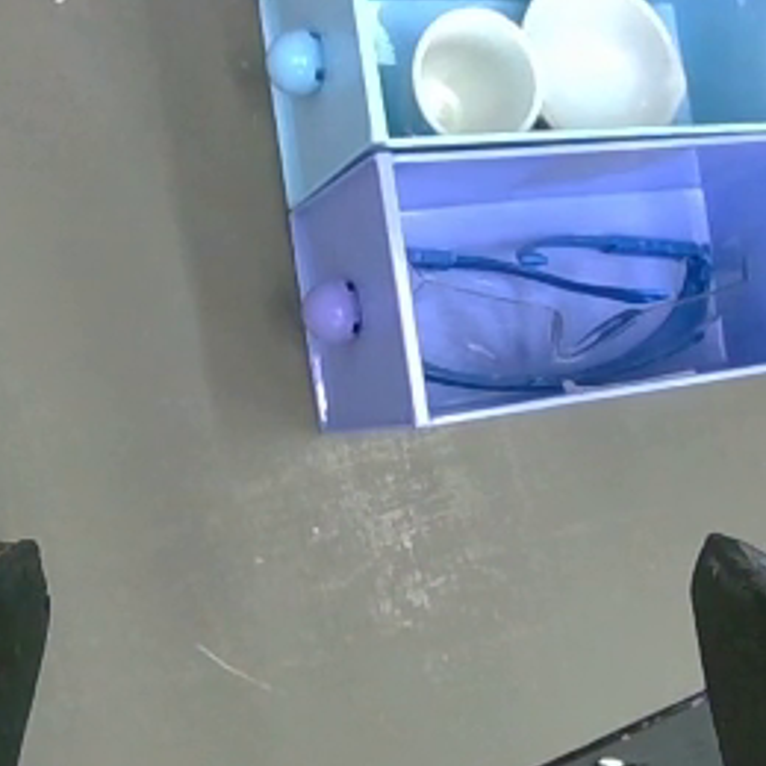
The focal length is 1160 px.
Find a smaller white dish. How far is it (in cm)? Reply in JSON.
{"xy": [475, 75], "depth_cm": 37.0}
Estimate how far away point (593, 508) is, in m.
0.411
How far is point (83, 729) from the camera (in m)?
0.342
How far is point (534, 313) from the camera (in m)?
0.402
